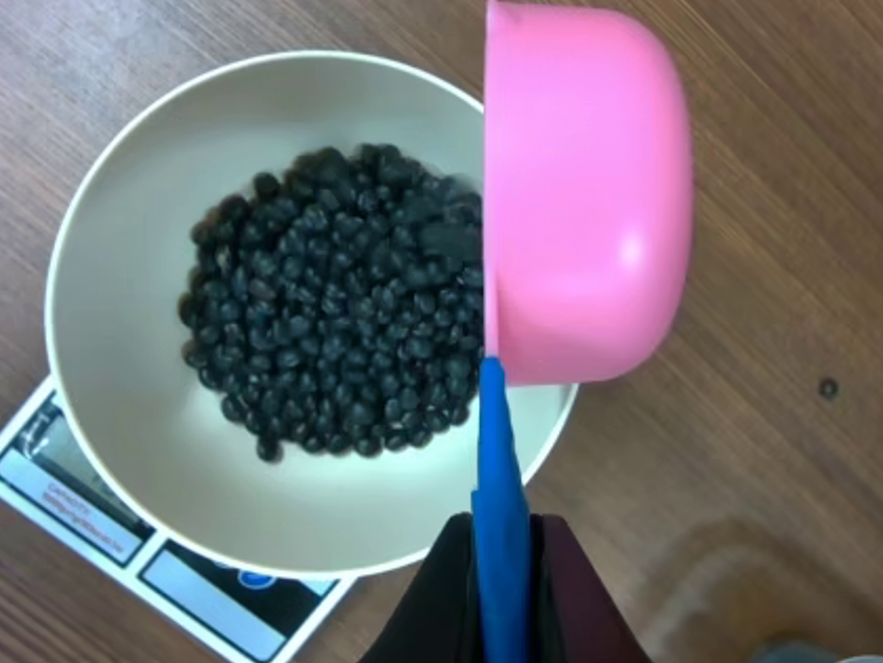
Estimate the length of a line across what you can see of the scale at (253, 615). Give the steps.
True size ≈ 15.2 cm
Edge pixels: (3, 431), (309, 632)
Size in pixels = sqrt((309 - 3)^2 + (632 - 431)^2) = 366 px
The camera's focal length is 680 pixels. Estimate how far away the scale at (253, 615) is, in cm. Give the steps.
Distance from the camera = focal length * true size / size in pixels = 680 * 15.2 / 366 = 28.2 cm
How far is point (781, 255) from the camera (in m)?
0.358
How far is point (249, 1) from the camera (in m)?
0.313
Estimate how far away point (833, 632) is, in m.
0.359
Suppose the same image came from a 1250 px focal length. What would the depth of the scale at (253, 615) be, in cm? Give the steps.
Distance from the camera = focal length * true size / size in pixels = 1250 * 15.2 / 366 = 51.9 cm
